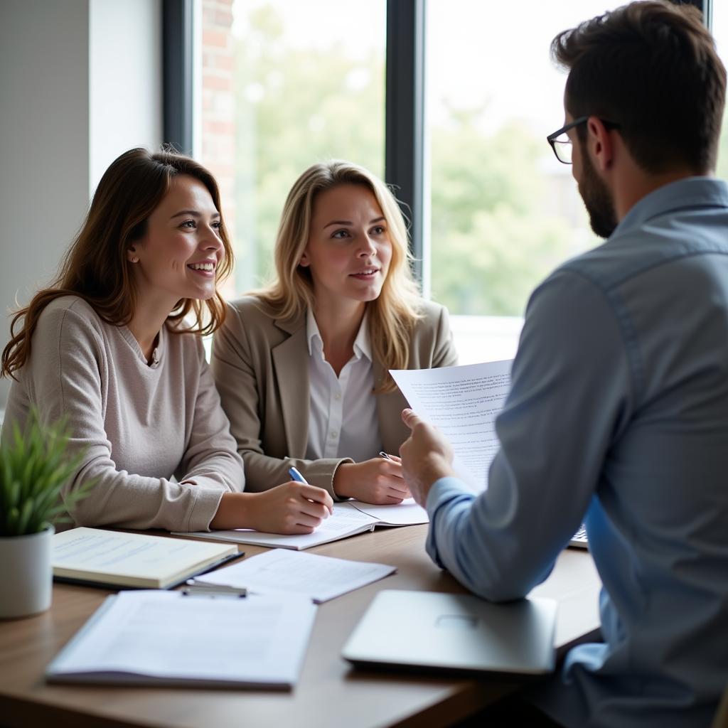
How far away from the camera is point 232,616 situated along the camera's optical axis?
3.76 ft

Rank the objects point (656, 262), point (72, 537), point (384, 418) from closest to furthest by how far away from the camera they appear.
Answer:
point (656, 262), point (72, 537), point (384, 418)

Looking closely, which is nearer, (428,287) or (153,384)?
(153,384)

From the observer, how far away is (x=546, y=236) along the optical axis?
529 cm

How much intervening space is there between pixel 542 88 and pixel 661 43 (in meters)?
2.19

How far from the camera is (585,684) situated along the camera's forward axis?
1.07 meters

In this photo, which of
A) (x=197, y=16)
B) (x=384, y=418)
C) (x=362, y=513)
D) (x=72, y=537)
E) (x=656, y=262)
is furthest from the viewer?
(x=197, y=16)

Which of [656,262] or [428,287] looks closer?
[656,262]

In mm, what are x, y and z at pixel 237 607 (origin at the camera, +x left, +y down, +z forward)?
(165, 316, 1175)

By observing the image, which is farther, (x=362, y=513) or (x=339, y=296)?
(x=339, y=296)

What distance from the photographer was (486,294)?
17.7ft

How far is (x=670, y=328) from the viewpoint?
101cm

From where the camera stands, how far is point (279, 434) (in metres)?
2.29

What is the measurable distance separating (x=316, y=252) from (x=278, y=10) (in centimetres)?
153

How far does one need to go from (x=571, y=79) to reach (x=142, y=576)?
910mm

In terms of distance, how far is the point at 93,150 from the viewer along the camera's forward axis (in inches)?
127

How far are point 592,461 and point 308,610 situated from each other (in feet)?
1.39

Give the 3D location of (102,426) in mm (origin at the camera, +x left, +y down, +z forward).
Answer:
(517, 124, 1791)

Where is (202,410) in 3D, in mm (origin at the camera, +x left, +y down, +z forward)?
(377, 109, 2121)

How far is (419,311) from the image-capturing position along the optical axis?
8.07 feet

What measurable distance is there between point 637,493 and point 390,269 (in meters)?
1.49

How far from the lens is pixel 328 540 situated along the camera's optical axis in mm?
1582

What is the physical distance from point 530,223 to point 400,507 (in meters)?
3.93
